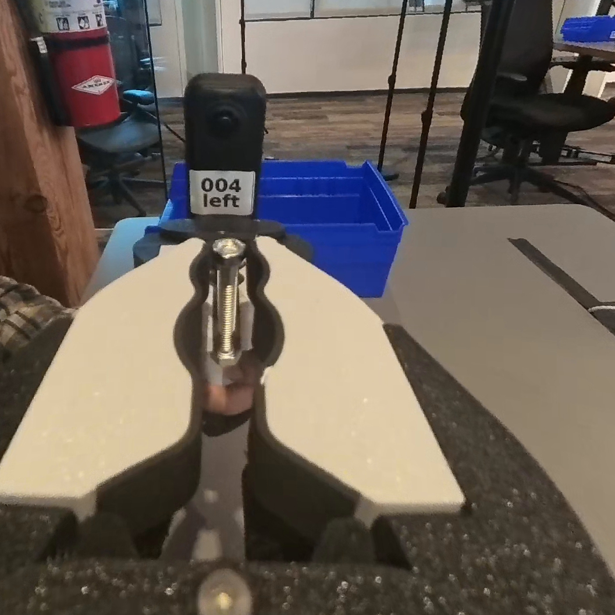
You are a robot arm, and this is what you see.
Where along the depth axis is the surface at (448, 245), counting from the camera? approx. 700 mm
Which of the surface at (227, 352) and the surface at (132, 205) is at the greater distance from the camera? the surface at (132, 205)
I'd like the distance from the camera to the surface at (451, 285). approx. 614 mm
the camera and the surface at (170, 138) more than 2200 mm apart? (Y/N) Y
Would you say the surface at (547, 342) is behind the surface at (41, 134), depth-wise, from the camera's view? (Y/N) N
Now find how far the surface at (41, 134) is from the surface at (170, 138). approx. 3177 mm
